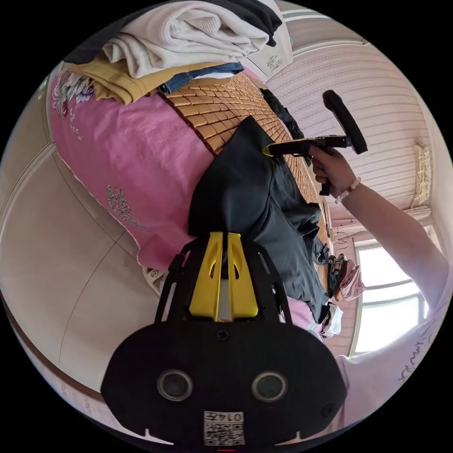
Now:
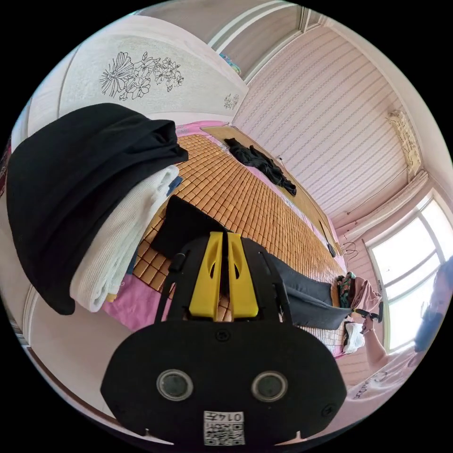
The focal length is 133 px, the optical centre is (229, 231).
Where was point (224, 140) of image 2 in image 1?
[259, 89]
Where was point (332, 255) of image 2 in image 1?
[328, 236]
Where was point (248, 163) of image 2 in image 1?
[279, 114]
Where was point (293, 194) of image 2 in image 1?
[308, 164]
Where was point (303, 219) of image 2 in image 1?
[313, 189]
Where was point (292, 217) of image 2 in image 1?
[306, 179]
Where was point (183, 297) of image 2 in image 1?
on the gripper
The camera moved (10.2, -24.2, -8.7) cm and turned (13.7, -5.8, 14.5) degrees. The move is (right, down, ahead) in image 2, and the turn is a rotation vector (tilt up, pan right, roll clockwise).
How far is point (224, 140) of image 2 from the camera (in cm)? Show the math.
Same point in image 1: (259, 89)
Lens distortion: too large to triangulate
Depth by eye ≈ 114.6 cm
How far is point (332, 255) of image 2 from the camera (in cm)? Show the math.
Same point in image 1: (328, 236)
Lens distortion: too large to triangulate
Depth by eye ≈ 130.1 cm
